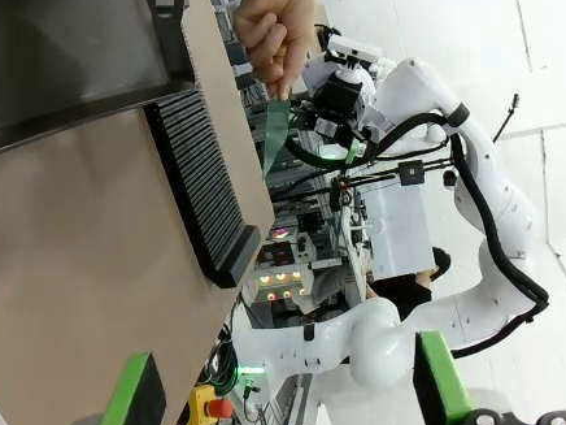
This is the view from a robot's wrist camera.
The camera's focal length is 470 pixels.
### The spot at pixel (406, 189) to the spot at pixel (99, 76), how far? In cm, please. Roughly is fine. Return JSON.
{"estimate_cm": 240}

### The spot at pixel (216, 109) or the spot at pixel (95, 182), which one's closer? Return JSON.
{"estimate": "spot at pixel (95, 182)"}

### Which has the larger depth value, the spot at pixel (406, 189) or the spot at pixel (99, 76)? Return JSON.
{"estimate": "spot at pixel (406, 189)"}

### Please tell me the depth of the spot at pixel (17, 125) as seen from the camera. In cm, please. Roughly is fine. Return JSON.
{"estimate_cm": 39}

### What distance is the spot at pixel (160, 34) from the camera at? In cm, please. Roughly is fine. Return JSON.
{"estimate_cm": 68}

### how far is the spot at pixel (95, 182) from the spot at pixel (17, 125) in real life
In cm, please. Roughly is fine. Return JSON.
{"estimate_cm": 14}

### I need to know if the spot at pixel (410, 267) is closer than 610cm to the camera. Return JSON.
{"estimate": true}

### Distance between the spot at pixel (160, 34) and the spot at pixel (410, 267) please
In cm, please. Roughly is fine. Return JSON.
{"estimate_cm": 222}

